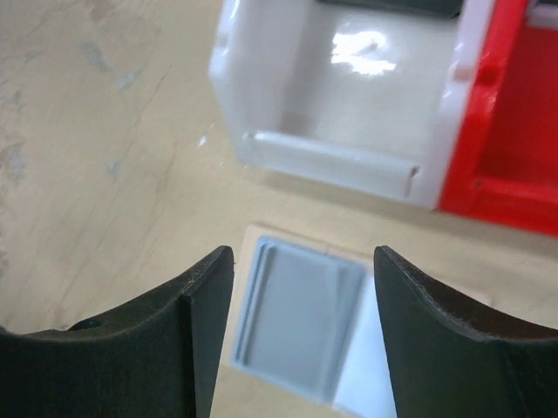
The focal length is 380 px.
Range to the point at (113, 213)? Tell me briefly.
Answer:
The point at (113, 213) sits about 31.2 cm away.
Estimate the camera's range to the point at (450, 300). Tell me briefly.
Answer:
8.7 cm.
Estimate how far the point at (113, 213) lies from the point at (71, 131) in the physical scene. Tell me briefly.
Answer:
The distance is about 8.2 cm.
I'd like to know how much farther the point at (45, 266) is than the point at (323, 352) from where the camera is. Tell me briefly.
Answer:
Approximately 9.6 cm.
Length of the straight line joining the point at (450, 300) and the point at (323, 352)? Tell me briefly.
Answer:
Close to 17.6 cm.
